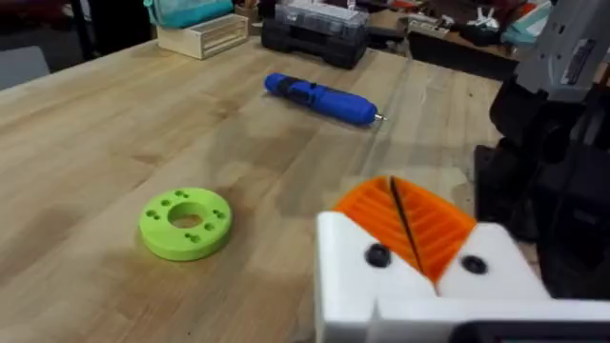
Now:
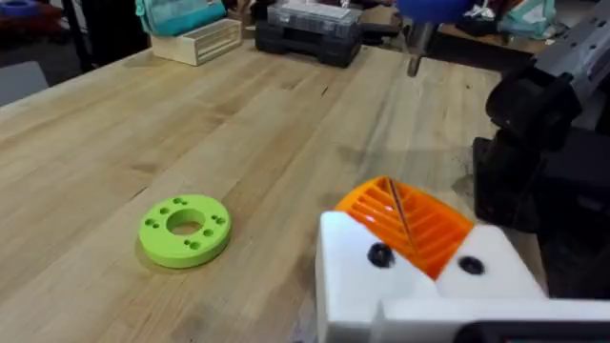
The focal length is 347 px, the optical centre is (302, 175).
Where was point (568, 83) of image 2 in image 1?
moved
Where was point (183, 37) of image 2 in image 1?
[190, 30]
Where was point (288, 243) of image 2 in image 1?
[288, 241]
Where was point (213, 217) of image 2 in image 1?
[214, 211]
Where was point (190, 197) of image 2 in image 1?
[191, 190]
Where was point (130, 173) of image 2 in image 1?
[132, 164]
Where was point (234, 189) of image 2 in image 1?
[236, 184]
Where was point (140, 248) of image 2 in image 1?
[140, 239]
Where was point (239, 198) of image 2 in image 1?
[241, 194]
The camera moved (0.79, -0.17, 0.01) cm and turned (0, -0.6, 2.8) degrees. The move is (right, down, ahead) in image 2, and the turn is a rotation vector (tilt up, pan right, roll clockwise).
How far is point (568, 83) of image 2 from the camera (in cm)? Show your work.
Match in image 1: it moved, so can't triangulate
Depth ≈ 37.0 cm
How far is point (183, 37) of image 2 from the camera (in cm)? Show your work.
Match in image 1: (190, 30)
Lens distortion: small
Corrected for the turn = (190, 30) rotated by (0, 0.6, -2.8) degrees = (187, 36)
Shift in x = 187 - 183 = 4 px, too small to triangulate
Depth ≈ 70.2 cm
